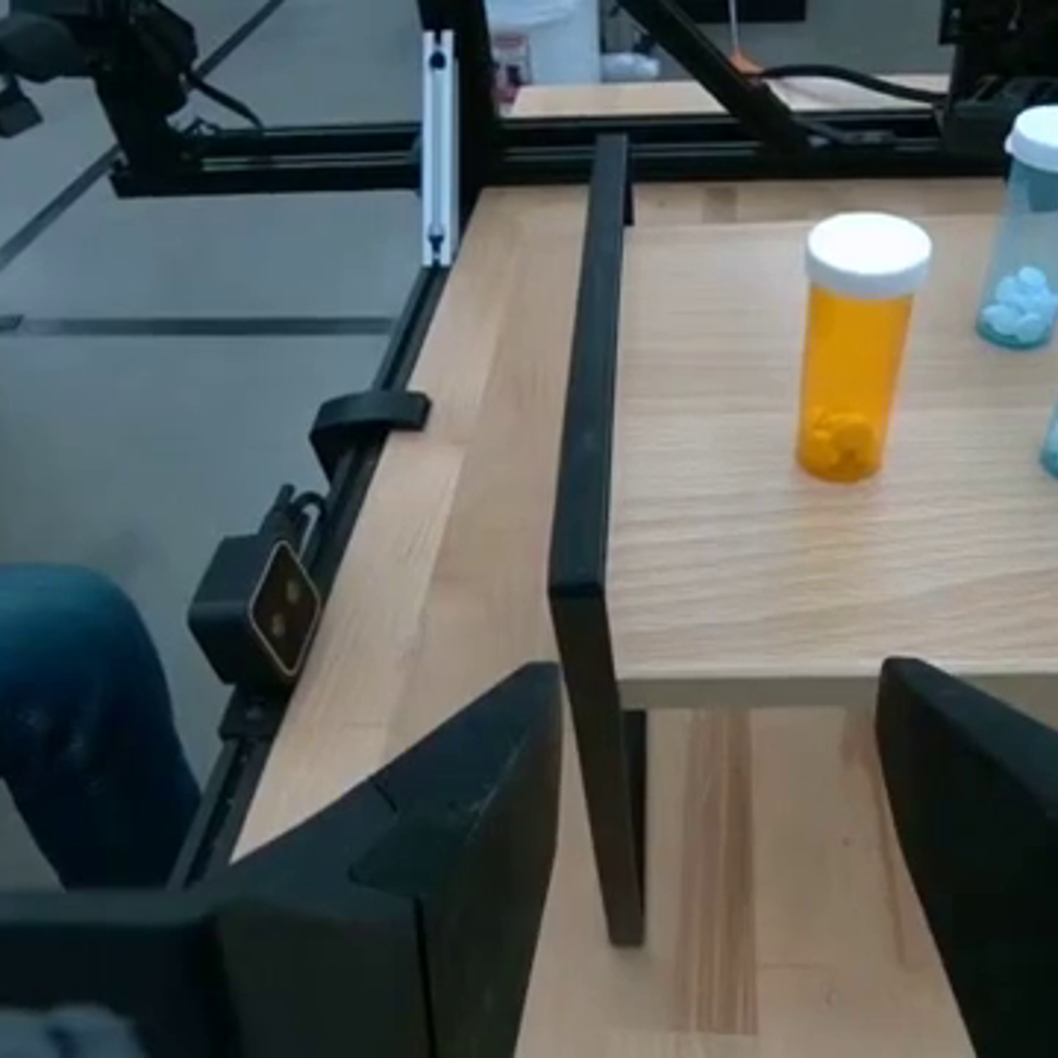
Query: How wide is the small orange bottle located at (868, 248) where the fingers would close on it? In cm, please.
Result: 2.2 centimeters
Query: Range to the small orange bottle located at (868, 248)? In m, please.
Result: 0.204 meters
